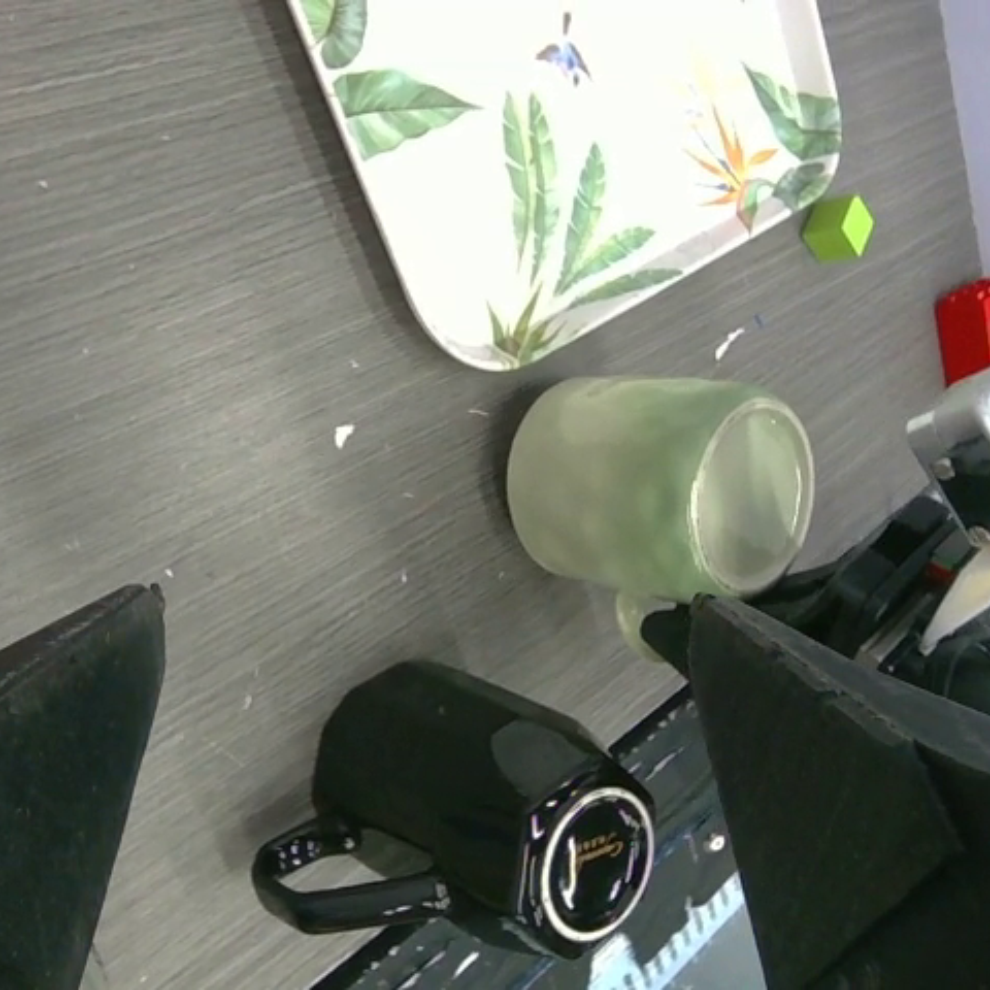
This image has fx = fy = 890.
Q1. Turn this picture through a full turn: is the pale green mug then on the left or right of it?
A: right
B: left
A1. A: right

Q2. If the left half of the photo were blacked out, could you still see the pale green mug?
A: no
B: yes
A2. B: yes

